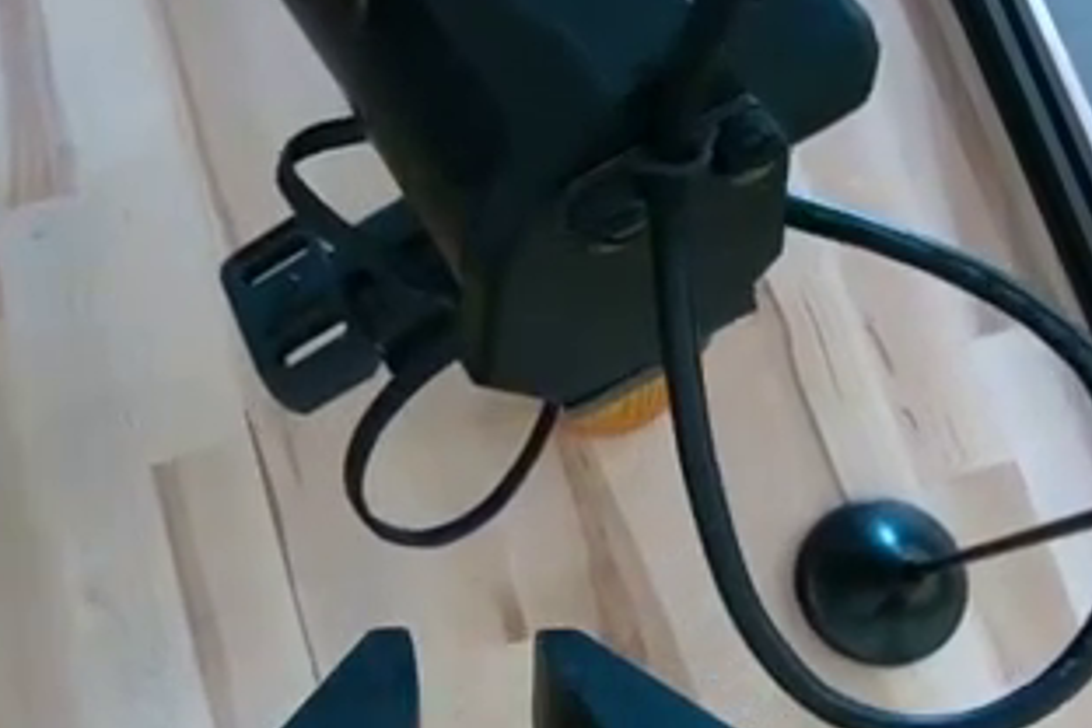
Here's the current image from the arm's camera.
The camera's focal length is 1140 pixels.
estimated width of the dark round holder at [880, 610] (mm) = 65
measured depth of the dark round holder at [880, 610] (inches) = 17.7
